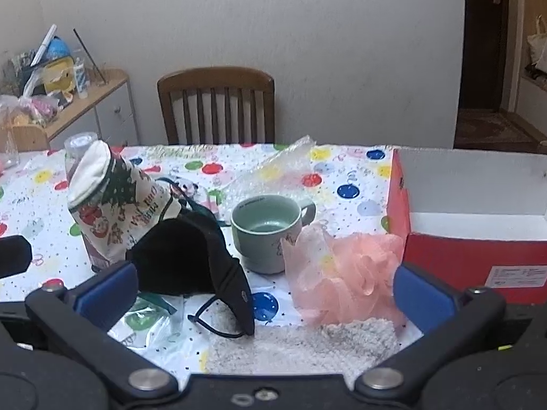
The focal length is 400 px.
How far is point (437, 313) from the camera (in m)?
0.099
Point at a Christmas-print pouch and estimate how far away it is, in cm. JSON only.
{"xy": [115, 203], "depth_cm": 45.3}
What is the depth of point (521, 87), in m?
2.661
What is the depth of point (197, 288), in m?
0.452
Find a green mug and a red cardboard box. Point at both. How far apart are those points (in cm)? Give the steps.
Green mug: at (265, 219), depth: about 52.9 cm
Red cardboard box: at (510, 224), depth: about 52.8 cm
Difference in the image plane: about 38.0 cm
Depth difference = 52.9 - 52.8 = 0.1 cm
Straight-line distance = sqrt(difference in the image plane^2 + depth difference^2) = sqrt(38.0^2 + 0.1^2) = 38.0 cm
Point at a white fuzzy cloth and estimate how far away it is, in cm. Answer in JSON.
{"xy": [333, 349], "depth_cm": 34.9}
